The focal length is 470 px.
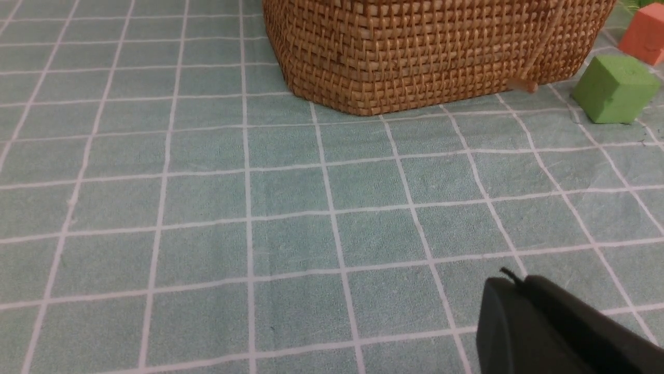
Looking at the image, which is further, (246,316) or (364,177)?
(364,177)

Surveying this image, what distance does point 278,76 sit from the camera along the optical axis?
0.37 meters

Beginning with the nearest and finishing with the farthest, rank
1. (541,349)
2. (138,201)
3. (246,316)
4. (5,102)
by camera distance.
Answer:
(541,349) < (246,316) < (138,201) < (5,102)

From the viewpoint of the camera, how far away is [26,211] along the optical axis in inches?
10.35

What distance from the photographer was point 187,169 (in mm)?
293

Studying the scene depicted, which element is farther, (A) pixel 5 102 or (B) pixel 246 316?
(A) pixel 5 102

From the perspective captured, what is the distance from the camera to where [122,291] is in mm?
234

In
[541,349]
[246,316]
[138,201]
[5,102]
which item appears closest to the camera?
[541,349]

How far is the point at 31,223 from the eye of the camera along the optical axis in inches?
10.15

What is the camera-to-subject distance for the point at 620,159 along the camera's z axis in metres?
0.32

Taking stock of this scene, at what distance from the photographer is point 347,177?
0.975 ft

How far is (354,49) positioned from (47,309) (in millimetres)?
225

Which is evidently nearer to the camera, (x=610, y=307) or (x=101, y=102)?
(x=610, y=307)

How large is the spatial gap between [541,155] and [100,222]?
0.28m

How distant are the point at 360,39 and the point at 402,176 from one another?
0.298ft

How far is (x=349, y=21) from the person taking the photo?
0.29 m

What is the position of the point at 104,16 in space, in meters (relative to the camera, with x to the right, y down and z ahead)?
(-0.202, -0.154, 0.412)

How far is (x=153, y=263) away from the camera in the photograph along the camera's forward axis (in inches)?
9.67

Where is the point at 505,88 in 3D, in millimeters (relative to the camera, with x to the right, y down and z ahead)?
(133, -82, 368)

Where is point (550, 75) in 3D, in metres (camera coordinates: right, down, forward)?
(0.170, -0.093, 0.373)

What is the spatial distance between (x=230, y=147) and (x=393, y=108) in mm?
121

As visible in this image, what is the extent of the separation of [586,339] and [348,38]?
0.25m

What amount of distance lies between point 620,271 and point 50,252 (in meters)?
0.31
